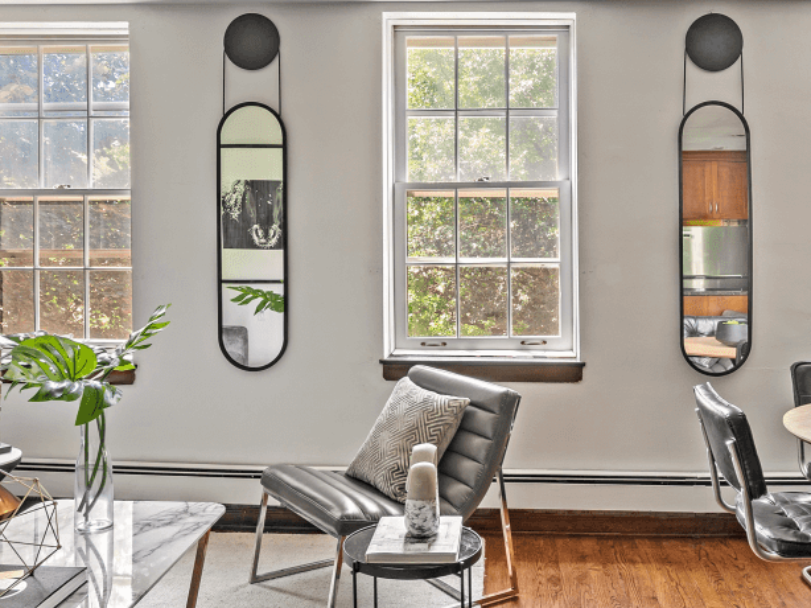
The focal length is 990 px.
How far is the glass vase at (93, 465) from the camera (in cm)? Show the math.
Opposite edges: (103, 411), (98, 532)
True size ≈ 38.5 cm
Size in pixels = √((103 − 98)² + (532 − 411)²) = 121 px
Depth = focal length × true size ÷ size in pixels = 990 × 38.5 ÷ 121 = 315.0 cm
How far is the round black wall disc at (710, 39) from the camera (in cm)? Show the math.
Opposite edges: (714, 12), (714, 72)
True size ≈ 27.9 cm
Size in pixels = 72 − 12 = 60 px
Depth = focal length × true size ÷ size in pixels = 990 × 27.9 ÷ 60 = 460.4 cm
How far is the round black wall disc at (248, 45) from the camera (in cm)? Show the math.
Opposite edges: (251, 12), (251, 71)
True size ≈ 28.0 cm
Size in pixels = 71 − 12 = 59 px
Depth = focal length × true size ÷ size in pixels = 990 × 28.0 ÷ 59 = 469.8 cm
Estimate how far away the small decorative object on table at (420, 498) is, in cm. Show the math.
Opposite edges: (422, 443), (422, 541)
True size ≈ 29.5 cm
Size in pixels = 541 − 443 = 98 px
Depth = focal length × true size ÷ size in pixels = 990 × 29.5 ÷ 98 = 298.0 cm
